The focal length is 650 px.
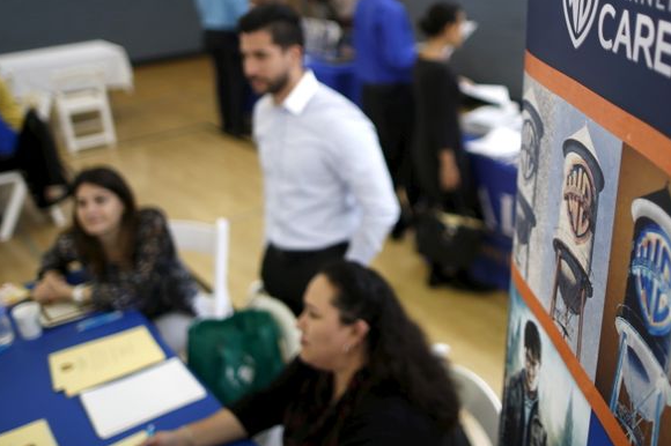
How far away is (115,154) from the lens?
6501mm

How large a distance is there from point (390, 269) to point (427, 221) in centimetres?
56

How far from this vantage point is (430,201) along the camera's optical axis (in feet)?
12.5

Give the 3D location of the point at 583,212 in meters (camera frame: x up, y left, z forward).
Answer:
(0.01, -0.27, 0.72)

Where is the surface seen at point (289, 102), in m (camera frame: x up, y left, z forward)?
(0.41, 0.16, 2.25)

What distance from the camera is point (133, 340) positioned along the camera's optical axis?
2222mm

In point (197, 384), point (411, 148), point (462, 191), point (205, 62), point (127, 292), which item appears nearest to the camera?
point (197, 384)

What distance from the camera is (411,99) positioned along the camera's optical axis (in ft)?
14.4

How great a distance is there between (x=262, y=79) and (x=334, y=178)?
42 cm

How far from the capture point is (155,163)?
6.22m

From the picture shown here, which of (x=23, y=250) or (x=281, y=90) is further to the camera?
(x=23, y=250)

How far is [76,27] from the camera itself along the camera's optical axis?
9400mm

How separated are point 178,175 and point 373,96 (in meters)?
2.26

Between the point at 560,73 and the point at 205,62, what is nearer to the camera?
the point at 560,73

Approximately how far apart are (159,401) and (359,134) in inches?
42.0

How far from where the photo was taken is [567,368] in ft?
2.66

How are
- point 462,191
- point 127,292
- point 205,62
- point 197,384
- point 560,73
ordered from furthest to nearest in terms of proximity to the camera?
point 205,62, point 462,191, point 127,292, point 197,384, point 560,73

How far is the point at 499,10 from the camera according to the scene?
5.70 m

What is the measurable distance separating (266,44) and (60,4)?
8.23 m

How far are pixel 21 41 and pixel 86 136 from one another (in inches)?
127

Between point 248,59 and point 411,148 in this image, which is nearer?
point 248,59

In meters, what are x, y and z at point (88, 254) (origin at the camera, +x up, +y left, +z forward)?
(-0.12, 0.95, 2.54)

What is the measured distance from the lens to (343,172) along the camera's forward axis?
226 cm
